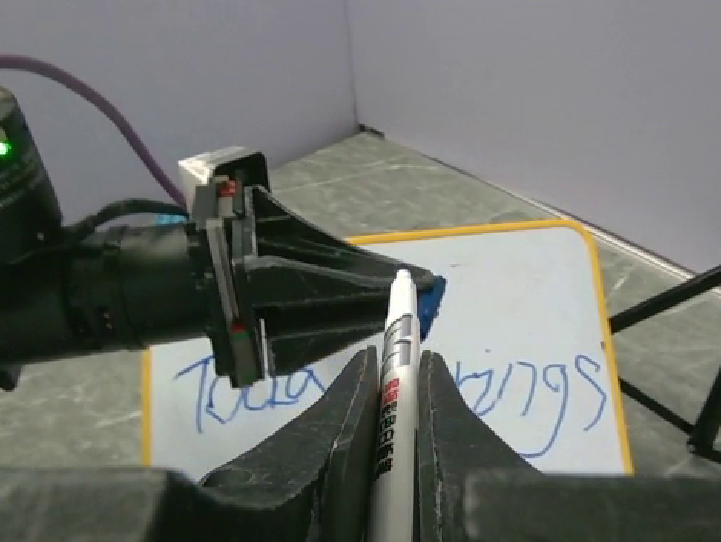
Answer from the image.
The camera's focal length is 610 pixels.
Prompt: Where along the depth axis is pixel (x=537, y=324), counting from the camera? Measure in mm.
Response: 442

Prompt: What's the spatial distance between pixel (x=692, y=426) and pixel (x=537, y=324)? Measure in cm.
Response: 18.6

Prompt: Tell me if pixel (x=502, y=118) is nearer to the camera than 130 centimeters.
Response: yes

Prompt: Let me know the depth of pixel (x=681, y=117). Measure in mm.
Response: 642

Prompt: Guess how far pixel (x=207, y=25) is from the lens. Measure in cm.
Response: 86.0

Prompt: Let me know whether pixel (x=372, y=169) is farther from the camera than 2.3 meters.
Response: no

